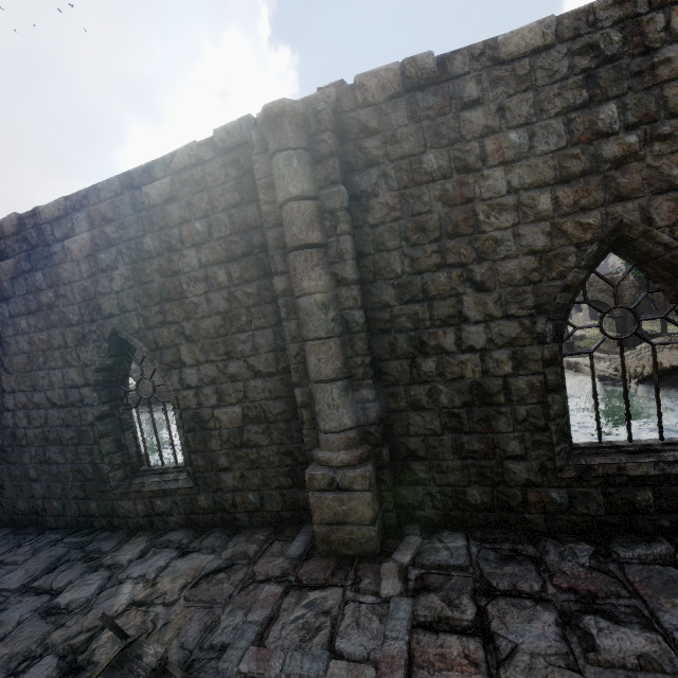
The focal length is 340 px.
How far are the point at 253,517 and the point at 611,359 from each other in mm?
28317

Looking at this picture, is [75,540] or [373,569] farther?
[75,540]

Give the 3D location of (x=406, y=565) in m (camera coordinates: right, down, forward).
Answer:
(0.94, 3.18, 4.76)

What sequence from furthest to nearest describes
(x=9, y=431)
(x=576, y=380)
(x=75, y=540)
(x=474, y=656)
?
(x=576, y=380)
(x=9, y=431)
(x=75, y=540)
(x=474, y=656)

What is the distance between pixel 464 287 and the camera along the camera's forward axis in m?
4.90

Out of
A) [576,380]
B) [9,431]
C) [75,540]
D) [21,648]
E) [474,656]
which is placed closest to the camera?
[474,656]

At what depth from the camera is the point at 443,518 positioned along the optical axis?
5410mm

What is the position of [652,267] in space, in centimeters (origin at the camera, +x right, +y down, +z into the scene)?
(410, -94, 444)

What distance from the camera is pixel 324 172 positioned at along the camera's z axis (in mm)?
4840

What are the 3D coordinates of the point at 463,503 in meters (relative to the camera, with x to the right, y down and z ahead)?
(1.94, 2.56, 5.28)

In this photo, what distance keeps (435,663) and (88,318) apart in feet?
25.4

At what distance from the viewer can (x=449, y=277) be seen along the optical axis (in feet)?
16.2

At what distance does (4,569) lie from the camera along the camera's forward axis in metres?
6.50

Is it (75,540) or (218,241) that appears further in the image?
(75,540)

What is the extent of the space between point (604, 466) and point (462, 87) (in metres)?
5.54

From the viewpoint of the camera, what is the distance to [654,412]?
811 inches

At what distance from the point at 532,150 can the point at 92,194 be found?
739 centimetres

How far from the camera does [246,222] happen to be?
18.6ft

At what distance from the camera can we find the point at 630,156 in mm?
4199

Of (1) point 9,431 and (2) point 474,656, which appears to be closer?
(2) point 474,656

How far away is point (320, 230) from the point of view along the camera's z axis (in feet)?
16.0

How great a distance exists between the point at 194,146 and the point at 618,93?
601 centimetres

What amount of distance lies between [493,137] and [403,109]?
51.4 inches
